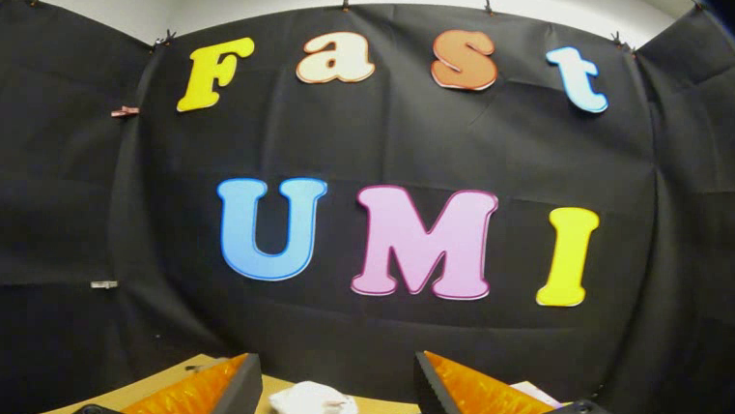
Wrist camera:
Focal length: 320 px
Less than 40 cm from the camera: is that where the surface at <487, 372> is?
No

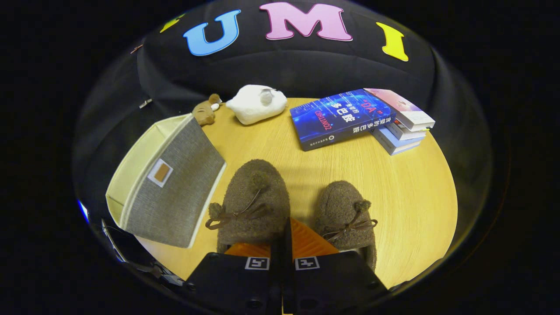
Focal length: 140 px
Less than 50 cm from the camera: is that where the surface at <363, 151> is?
Yes

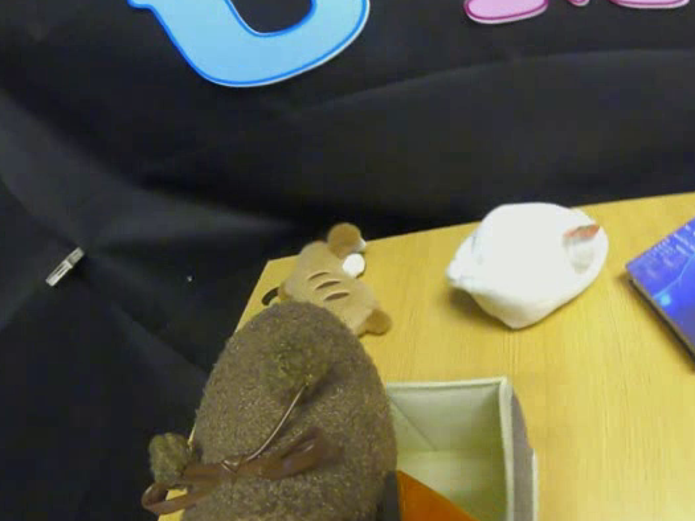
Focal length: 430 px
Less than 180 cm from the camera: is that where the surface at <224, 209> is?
Yes

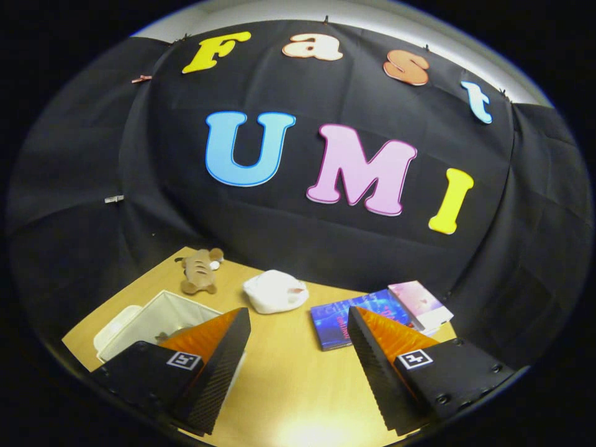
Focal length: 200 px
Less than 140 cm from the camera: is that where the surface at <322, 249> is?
Yes

